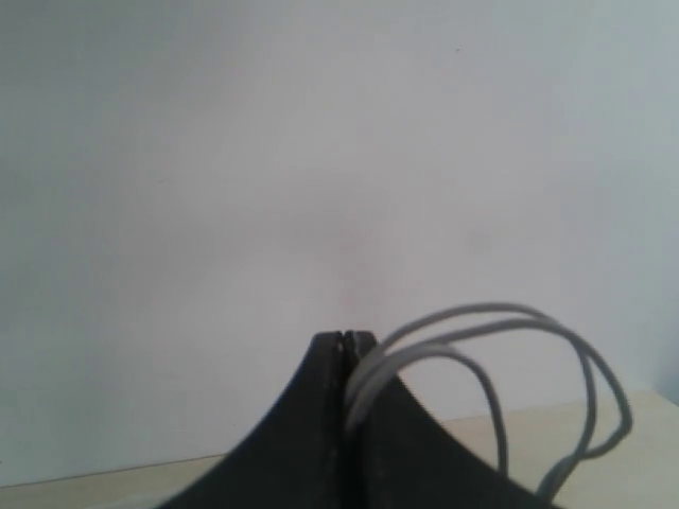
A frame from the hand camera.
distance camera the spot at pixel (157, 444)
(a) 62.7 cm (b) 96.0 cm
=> a
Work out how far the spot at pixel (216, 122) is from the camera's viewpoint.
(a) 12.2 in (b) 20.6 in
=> b
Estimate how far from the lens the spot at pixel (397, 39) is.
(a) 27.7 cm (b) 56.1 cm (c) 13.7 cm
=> b
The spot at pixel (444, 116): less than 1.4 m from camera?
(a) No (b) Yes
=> b
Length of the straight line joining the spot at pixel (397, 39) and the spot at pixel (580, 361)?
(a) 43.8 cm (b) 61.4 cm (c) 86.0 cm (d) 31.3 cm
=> b
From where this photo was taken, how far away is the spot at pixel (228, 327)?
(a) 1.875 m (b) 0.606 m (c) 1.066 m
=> b
